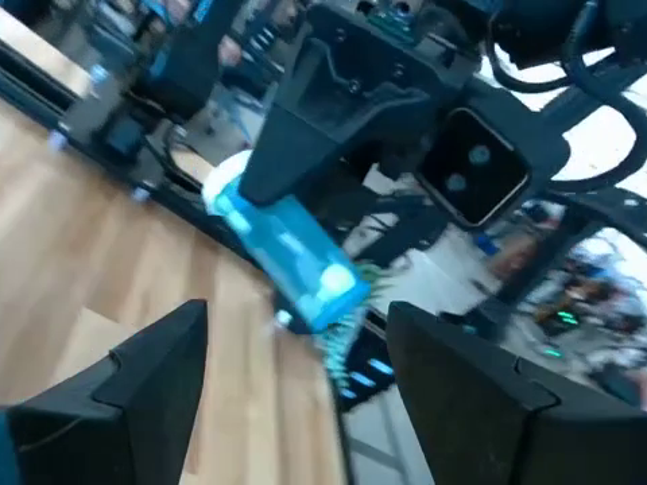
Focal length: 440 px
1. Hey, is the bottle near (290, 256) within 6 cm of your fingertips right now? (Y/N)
Y
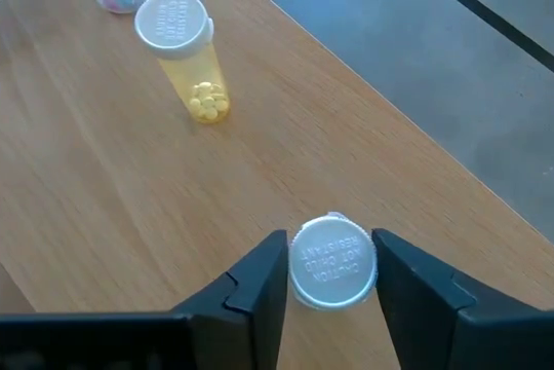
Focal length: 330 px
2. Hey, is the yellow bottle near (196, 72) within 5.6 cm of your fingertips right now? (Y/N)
N
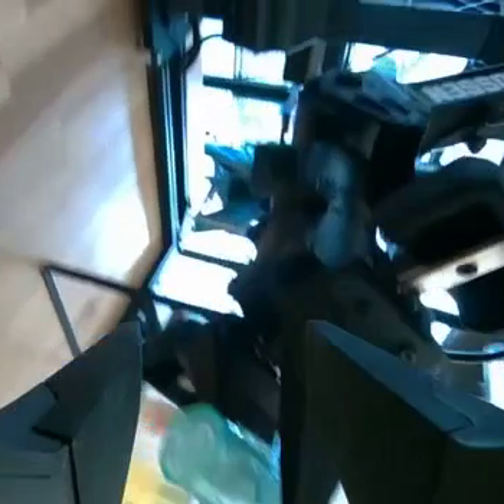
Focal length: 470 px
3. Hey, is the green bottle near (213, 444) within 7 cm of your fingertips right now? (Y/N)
N
